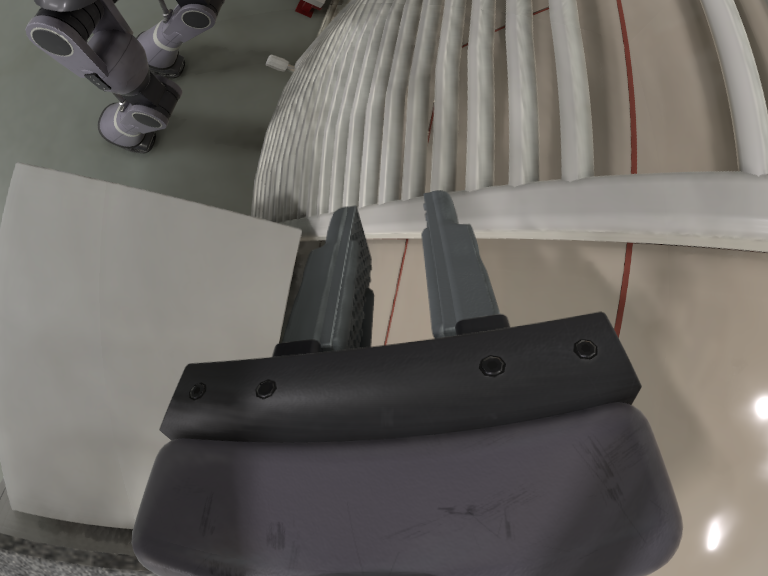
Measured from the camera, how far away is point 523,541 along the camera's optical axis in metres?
0.036

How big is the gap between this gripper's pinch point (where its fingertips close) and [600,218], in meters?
0.120

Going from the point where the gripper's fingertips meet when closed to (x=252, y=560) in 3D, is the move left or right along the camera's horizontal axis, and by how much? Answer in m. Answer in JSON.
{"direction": "left", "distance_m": 0.024}

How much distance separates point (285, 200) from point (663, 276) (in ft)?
2.044

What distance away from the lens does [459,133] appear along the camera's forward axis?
444 mm

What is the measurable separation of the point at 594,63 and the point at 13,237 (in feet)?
2.270

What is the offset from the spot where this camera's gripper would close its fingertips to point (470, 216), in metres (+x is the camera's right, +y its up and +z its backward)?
(0.060, 0.028, -0.112)

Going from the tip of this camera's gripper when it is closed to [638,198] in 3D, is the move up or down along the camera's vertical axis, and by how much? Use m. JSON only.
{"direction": "up", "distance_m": 0.022}

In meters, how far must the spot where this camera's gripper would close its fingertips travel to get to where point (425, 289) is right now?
0.303

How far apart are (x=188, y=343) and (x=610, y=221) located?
0.466m

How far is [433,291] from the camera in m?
0.095

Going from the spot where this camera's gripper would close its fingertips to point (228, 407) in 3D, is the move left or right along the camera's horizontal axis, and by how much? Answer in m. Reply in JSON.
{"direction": "left", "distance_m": 0.036}

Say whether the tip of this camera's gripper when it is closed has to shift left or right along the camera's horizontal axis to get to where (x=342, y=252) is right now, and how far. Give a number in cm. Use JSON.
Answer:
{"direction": "left", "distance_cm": 1.9}

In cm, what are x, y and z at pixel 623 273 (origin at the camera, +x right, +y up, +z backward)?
(19.3, 1.2, -24.8)

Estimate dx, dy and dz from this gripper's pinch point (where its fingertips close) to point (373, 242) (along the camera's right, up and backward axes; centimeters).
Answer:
(-2.2, 4.7, -42.2)

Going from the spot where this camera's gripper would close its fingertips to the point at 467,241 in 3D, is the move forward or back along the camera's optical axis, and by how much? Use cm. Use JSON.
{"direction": "back", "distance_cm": 4.4}

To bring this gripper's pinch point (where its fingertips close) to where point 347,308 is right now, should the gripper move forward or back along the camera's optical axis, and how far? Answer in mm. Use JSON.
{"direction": "back", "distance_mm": 53}

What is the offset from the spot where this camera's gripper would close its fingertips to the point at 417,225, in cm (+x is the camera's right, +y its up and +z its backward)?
(2.5, 3.0, -16.6)

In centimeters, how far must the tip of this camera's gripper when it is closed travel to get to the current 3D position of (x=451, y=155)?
18.1

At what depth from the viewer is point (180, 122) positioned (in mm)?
1051
